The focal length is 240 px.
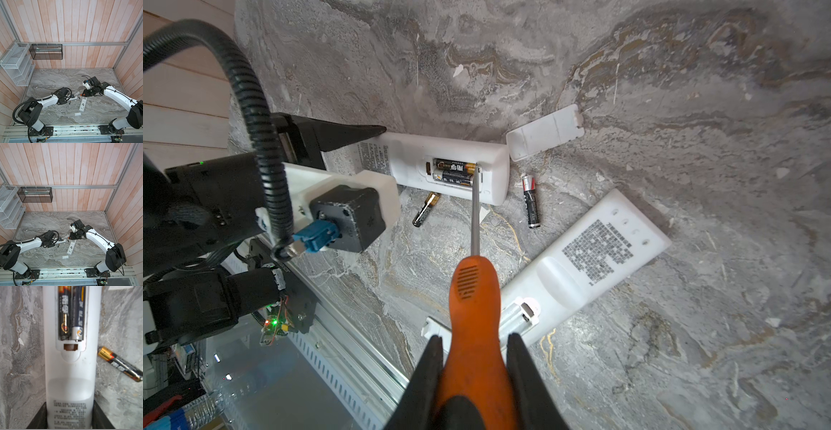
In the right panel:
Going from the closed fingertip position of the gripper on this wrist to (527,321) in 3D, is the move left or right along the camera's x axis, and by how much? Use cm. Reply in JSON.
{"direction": "right", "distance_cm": 4.8}

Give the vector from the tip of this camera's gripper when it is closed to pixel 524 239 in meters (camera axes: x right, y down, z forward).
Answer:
(0.048, -0.026, 0.123)

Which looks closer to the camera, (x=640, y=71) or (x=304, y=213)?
(x=304, y=213)

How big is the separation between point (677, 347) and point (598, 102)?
17.6 centimetres

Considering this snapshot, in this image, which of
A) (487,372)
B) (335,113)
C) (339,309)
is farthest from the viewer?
(339,309)

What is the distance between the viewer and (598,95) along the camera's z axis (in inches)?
7.08

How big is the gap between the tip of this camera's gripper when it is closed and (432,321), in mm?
195

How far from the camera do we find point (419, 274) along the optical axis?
277 mm

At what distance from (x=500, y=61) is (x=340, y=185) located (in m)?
0.164

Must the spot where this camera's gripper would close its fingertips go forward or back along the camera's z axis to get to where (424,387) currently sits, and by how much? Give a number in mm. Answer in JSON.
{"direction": "back", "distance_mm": 27}

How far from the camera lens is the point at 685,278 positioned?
0.166 meters

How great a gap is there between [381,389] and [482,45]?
40.6cm

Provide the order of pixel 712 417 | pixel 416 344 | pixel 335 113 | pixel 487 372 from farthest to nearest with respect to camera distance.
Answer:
pixel 335 113
pixel 416 344
pixel 712 417
pixel 487 372

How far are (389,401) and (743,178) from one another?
41.5 cm

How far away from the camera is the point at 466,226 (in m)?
0.243

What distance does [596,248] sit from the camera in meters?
0.174

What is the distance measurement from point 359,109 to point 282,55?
18.9 cm

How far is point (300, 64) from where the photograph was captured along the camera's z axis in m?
0.342

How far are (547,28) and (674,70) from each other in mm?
95

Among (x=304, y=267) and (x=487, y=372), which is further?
(x=304, y=267)

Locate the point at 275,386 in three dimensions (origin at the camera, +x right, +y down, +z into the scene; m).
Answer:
(-0.384, 0.322, 0.471)

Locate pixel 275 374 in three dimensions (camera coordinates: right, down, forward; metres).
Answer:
(-0.381, 0.297, 0.467)

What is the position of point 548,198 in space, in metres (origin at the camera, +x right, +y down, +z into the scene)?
(0.065, -0.010, 0.204)

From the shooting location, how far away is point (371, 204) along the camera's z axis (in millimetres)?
144

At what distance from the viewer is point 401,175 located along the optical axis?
0.244 m

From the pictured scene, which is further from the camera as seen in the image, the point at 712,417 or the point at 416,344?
the point at 416,344

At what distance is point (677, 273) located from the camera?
0.551ft
